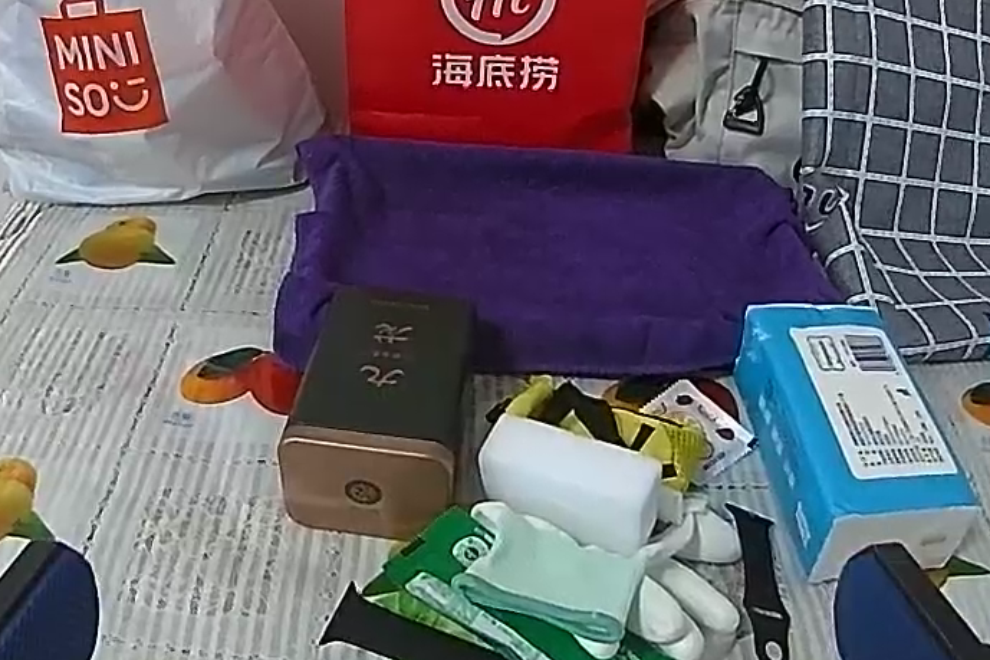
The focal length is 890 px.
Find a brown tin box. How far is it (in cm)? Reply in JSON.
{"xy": [380, 429], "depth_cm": 39.8}
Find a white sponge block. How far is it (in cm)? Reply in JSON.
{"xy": [571, 501], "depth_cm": 39.1}
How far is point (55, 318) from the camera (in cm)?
54.1
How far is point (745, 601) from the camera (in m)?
0.40
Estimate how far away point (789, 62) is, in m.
0.65
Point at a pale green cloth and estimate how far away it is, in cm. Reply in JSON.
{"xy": [556, 583], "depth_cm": 35.3}
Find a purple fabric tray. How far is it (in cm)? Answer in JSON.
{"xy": [549, 255], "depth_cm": 62.2}
